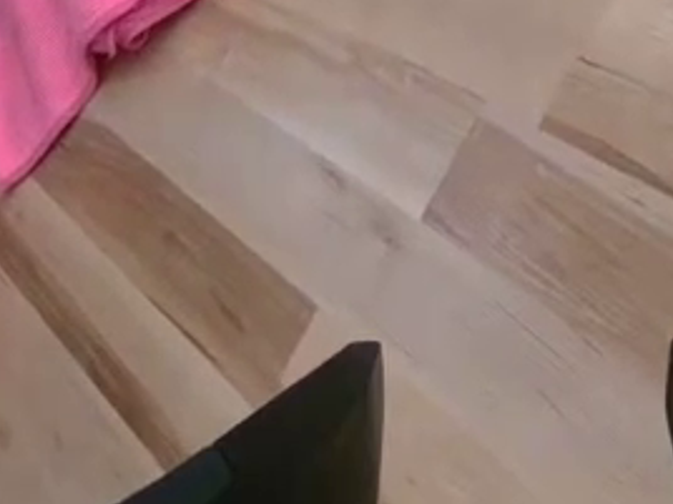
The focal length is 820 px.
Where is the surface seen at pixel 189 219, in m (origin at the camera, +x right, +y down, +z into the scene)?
(-0.057, -0.013, 0.339)

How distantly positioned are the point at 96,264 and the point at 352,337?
0.15m

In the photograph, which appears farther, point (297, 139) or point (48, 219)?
point (48, 219)

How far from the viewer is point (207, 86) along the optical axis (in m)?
0.35

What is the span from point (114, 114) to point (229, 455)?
1.096 ft

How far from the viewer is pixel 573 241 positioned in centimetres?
23.0

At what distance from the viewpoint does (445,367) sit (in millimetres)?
250

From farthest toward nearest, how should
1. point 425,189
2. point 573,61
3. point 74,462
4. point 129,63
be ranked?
point 129,63
point 74,462
point 425,189
point 573,61

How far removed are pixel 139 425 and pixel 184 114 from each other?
0.421 feet

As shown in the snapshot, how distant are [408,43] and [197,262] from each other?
0.393 ft

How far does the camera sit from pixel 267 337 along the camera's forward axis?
29.9 cm

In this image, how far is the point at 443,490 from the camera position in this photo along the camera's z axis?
0.24 meters

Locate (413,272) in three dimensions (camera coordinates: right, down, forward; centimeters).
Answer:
(2.6, 0.6, 26.4)

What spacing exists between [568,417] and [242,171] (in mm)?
164

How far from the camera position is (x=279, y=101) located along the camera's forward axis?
31.9cm

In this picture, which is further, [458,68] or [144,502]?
[458,68]

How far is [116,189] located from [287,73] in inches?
4.04

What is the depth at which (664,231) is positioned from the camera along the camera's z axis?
21.2cm

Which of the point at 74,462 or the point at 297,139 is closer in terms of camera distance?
the point at 297,139

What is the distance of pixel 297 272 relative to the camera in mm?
296

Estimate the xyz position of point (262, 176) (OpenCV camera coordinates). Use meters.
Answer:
(-0.027, -0.029, 0.317)

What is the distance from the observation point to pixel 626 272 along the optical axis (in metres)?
0.22

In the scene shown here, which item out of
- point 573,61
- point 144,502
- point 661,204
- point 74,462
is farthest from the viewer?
point 74,462
